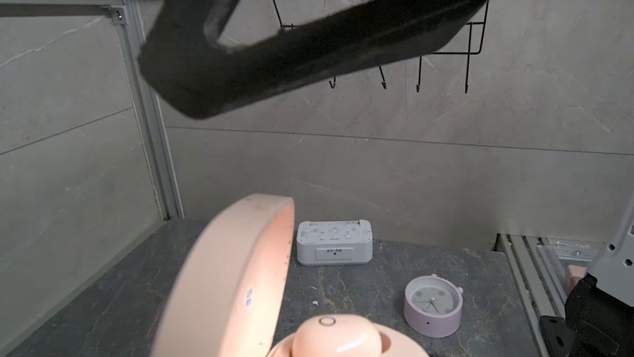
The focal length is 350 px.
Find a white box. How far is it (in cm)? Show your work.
Position in the image: (332, 242)
Edges: (334, 221), (334, 264)
Size in pixels = 264 - 221 = 43 px
True size ≈ 7.7 cm
Depth = focal length * true size / size in pixels = 350 * 7.7 / 43 = 62.7 cm
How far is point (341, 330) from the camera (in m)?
0.08
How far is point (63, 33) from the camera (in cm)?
55.9
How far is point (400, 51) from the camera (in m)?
0.08
